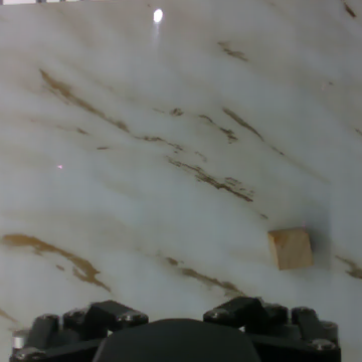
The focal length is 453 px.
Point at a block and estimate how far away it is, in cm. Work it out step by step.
Pixel: (292, 249)
Opposite edges: (287, 229), (293, 268)
Size in the image = √((293 - 287)² + (268 - 229)²) = 39 px
True size ≈ 3.5 cm
Distance = focal length × true size / size in the image = 453 × 3.5 / 39 = 40.7 cm
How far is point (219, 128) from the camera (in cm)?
42.0
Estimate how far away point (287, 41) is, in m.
0.420
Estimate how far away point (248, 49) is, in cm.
41.9
